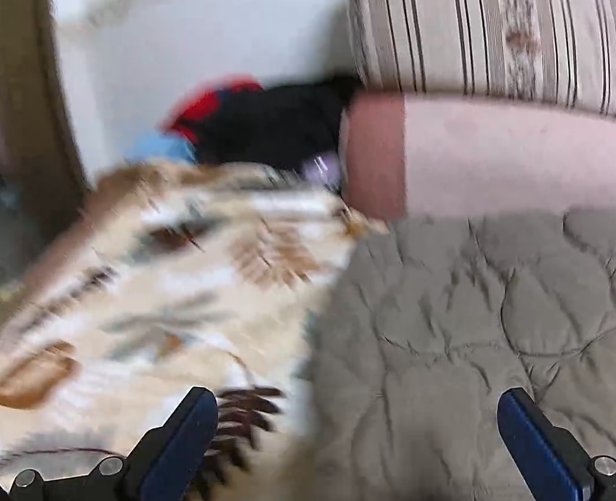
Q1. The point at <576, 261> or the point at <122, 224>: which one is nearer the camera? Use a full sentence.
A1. Between the point at <576, 261> and the point at <122, 224>, the one closer to the camera is the point at <576, 261>.

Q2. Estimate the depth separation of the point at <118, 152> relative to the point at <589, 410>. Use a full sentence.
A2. In this image, the point at <118, 152> is behind the point at <589, 410> by roughly 84.5 cm.

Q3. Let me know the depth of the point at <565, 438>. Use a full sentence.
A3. From the lens, the point at <565, 438> is about 6.3 cm away.

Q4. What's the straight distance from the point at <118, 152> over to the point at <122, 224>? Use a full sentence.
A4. A string stretched from the point at <118, 152> to the point at <122, 224> would measure 54.5 cm.

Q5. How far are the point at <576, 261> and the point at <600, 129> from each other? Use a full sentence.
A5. The point at <576, 261> and the point at <600, 129> sit about 41.3 cm from each other.

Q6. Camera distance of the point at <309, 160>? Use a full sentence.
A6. The estimated depth of the point at <309, 160> from the camera is 62.2 cm.

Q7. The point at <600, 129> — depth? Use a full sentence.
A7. Relative to the camera, the point at <600, 129> sits at a depth of 42.5 cm.

